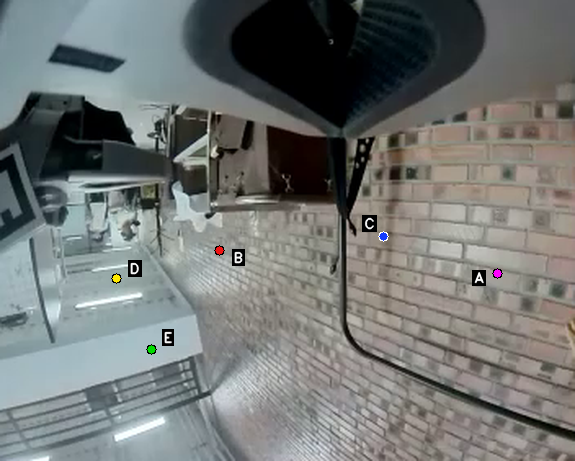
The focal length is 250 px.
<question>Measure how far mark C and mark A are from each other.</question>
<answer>About 1.4 ft</answer>
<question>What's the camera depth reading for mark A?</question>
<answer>About 1.8 ft</answer>
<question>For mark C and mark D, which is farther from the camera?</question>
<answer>Mark D</answer>
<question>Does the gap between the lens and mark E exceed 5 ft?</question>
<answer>Yes</answer>
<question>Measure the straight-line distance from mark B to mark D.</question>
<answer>About 16.9 ft</answer>
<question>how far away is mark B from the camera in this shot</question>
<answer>About 8.2 ft</answer>
